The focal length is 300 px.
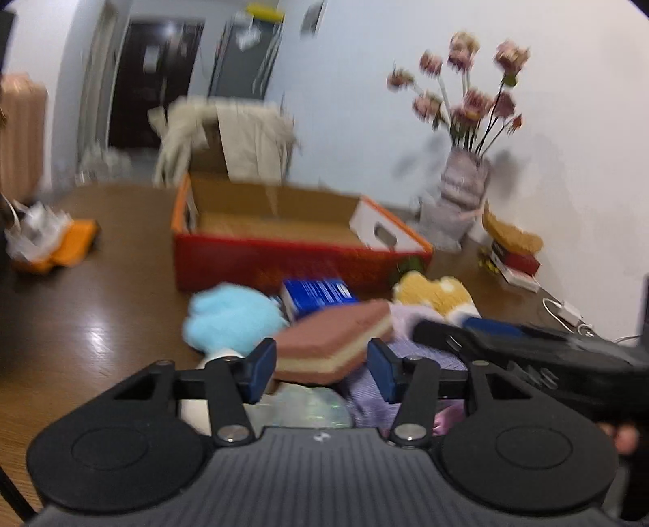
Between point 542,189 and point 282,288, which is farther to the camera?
point 542,189

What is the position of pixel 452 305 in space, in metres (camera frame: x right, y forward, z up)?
(0.151, 0.332, -0.040)

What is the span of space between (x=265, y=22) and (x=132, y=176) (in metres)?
2.188

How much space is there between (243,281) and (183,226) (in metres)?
0.088

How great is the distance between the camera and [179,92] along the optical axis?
349.5 centimetres

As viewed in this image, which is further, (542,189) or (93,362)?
(542,189)

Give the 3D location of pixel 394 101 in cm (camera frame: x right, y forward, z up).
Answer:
(29.6, 111.0, 71.1)

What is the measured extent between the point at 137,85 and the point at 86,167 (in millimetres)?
1631

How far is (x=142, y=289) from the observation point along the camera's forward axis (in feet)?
0.929

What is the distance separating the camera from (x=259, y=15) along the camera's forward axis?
2.148m

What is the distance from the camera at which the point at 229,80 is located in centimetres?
242.4

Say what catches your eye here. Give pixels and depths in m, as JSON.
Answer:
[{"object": "open red cardboard box", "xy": [283, 260], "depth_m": 0.318}, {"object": "yellow-and-white plush", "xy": [434, 289], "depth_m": 0.343}, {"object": "blue packet", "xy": [317, 293], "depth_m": 0.319}, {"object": "beige coat", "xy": [228, 142], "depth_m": 1.038}, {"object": "light blue plush", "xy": [232, 315], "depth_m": 0.241}, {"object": "brown-and-cream layered sponge", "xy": [337, 341], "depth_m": 0.206}]

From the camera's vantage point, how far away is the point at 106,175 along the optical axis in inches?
103.60

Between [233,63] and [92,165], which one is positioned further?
[92,165]

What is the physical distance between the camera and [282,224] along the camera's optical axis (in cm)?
52.3

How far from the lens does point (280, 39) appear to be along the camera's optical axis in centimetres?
232.1

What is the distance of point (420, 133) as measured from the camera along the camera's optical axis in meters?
1.004

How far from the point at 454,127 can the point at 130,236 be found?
80.0 cm
